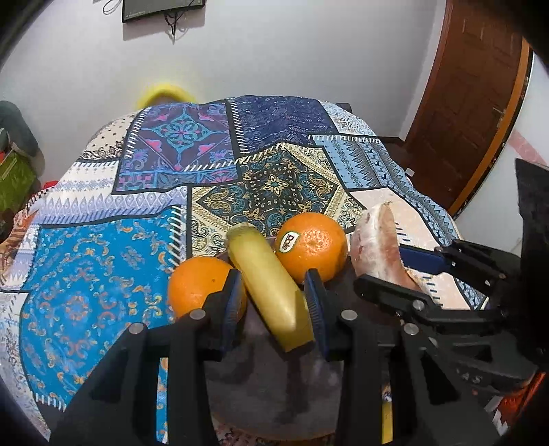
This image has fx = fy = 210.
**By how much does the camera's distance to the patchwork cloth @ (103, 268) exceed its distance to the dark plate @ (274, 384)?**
About 43mm further away.

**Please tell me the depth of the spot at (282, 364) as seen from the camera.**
The depth is 143mm.

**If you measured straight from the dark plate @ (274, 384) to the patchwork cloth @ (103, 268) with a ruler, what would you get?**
It comes to 209mm.

